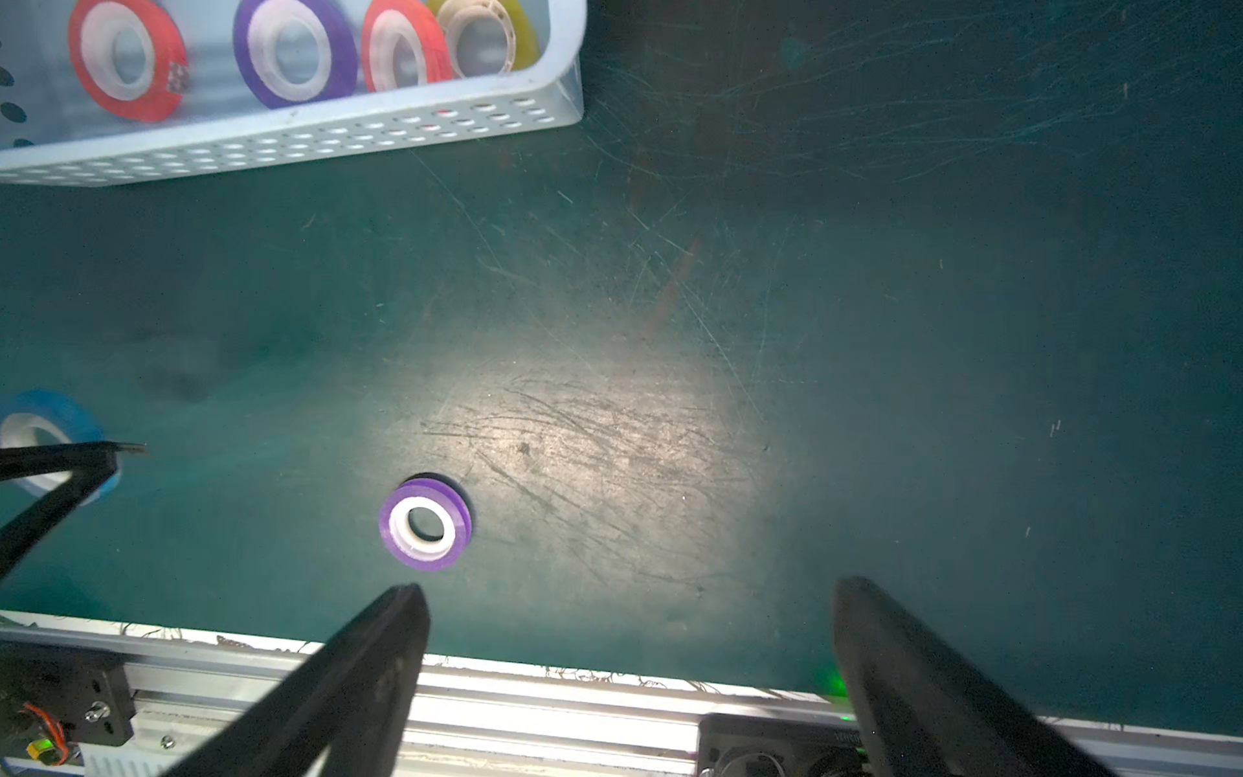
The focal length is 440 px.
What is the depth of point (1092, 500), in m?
0.232
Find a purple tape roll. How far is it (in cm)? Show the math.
Pixel: (261, 66)
Edges: (235, 54), (357, 54)
Span in pixels = 357 - 235 = 122 px
Actual span ≈ 5.9 cm
Distance = focal length × actual span / span in pixels = 440 × 5.9 / 122 = 21.3 cm
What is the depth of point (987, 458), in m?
0.231
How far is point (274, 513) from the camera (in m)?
0.269
